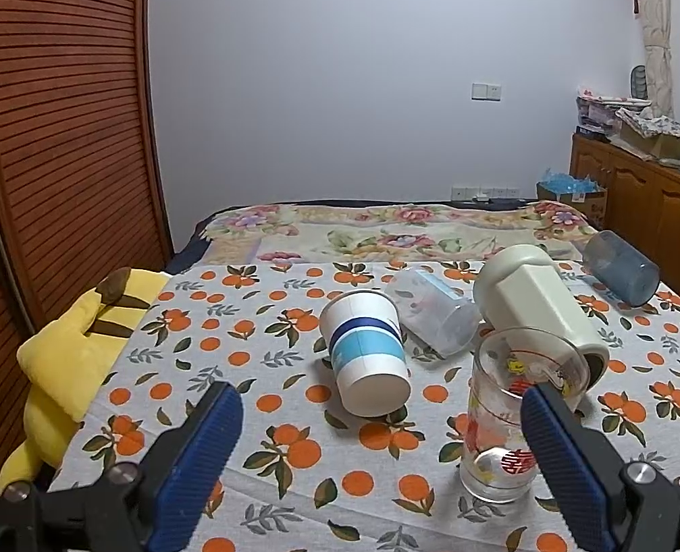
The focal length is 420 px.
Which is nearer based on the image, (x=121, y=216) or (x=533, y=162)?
(x=121, y=216)

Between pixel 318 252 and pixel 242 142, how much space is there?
1.253m

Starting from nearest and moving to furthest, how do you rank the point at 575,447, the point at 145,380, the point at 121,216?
1. the point at 575,447
2. the point at 145,380
3. the point at 121,216

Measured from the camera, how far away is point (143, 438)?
28.4 cm

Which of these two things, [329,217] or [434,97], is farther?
[434,97]

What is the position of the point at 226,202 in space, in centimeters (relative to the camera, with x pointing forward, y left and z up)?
(231.3, 66.0, 42.3)

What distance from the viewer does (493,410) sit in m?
0.193

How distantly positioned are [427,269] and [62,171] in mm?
807

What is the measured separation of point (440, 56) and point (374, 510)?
2.228 metres

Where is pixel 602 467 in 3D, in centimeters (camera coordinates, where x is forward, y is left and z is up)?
(6.4, -5.1, -3.8)

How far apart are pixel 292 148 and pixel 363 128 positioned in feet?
1.307

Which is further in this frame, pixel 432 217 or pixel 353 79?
pixel 353 79

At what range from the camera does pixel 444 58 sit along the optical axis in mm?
1955

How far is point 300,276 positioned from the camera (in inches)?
20.33

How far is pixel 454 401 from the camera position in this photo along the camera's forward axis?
31.8 centimetres

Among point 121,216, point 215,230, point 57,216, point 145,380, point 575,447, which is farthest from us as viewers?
point 215,230

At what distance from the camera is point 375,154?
2.212 m

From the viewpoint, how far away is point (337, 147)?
86.05 inches

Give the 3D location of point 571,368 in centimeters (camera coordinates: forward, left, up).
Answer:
(19.6, -12.5, -5.1)

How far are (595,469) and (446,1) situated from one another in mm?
2340

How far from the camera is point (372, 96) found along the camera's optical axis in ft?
6.753

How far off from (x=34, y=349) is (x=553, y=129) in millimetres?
2575

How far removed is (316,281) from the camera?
0.504 meters
